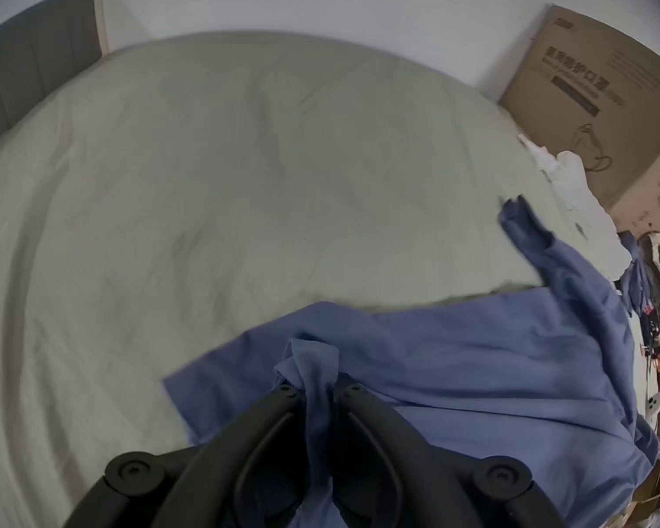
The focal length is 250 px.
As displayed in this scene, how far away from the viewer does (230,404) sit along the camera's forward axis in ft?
0.32

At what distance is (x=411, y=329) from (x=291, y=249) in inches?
3.42

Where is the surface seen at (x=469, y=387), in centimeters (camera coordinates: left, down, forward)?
(-8.8, 7.6, 12.8)

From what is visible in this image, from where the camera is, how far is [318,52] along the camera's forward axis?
406mm

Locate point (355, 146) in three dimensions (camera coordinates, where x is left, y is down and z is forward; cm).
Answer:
(-2.5, -11.2, 22.0)

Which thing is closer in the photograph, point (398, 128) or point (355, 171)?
point (355, 171)

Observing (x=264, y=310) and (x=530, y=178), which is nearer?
(x=264, y=310)

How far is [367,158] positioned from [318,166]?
51 mm

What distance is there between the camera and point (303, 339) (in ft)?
0.40

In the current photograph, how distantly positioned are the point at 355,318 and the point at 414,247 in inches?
2.92

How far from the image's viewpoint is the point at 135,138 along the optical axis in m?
0.18

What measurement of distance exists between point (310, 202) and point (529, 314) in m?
0.20

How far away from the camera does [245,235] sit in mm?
150

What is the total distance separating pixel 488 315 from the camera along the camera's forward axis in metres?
0.15

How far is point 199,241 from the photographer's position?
0.14 m

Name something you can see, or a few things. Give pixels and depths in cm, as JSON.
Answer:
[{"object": "shirt", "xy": [468, 368], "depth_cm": 13.3}]

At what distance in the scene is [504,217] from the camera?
0.730ft

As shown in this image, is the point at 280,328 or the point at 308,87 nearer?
the point at 280,328
